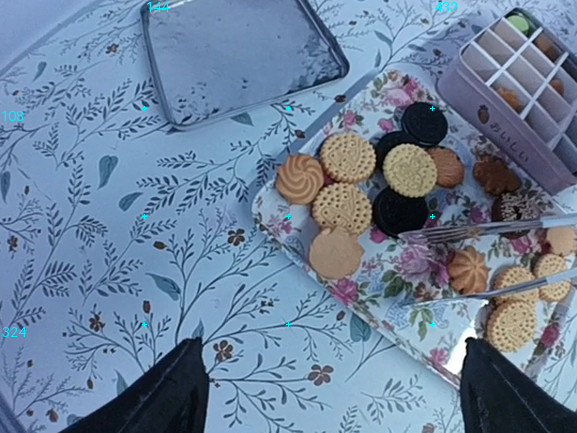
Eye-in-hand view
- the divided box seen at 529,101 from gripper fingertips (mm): 338
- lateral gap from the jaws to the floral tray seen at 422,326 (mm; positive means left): -72
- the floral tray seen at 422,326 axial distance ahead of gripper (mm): 134
